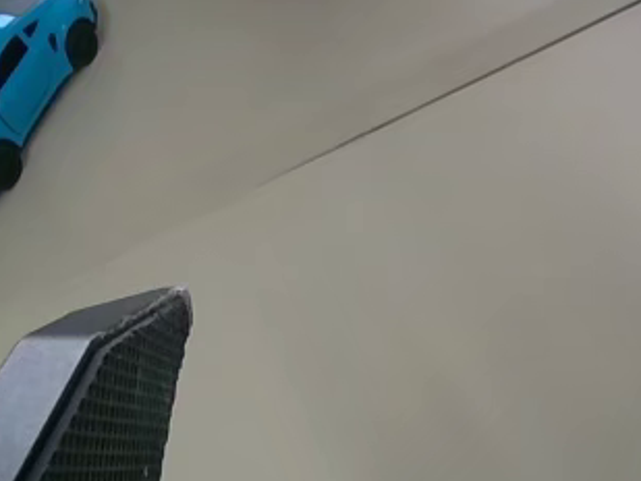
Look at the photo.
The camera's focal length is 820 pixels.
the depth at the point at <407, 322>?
Around 22.2 centimeters.
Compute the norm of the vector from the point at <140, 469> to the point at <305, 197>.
Approximately 17.6 centimeters.
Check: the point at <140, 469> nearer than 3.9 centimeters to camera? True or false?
false
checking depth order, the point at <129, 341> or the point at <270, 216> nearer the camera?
The nearer one is the point at <129, 341>.
